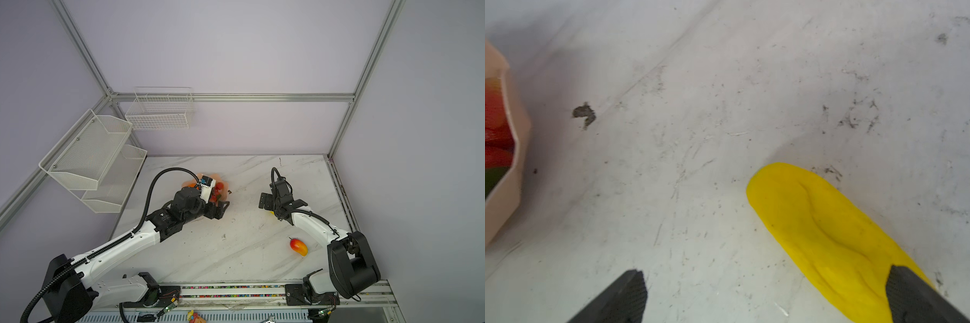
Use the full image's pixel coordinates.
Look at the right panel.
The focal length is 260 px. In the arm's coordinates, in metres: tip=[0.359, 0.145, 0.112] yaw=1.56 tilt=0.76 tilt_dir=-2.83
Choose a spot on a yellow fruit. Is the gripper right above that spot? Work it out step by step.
Yellow fruit: pixel (822, 242)
Where the gripper would land: (791, 251)
Gap right in the picture ≈ 0.019 m
Gap up in the picture ≈ 0.006 m
Picture right, in the arm's axes = (cos(yaw), sin(yaw)) = (cos(1.56), sin(1.56)) = (0.011, 1.000)
Picture up, in the arm's axes = (-sin(yaw), cos(yaw)) = (-1.000, 0.011)
Move = gap right · picture right + gap up · picture up = 0.019 · (0.011, 1.000) + 0.006 · (-1.000, 0.011) = (-0.006, 0.019) m
New position = tip + move = (0.359, 0.145) + (-0.006, 0.019) = (0.353, 0.164) m
Length of the move = √((-0.006)² + 0.019²) = 0.01992 m
Lined up (within 0.02 m)? 0.01992 < 0.02, so yes
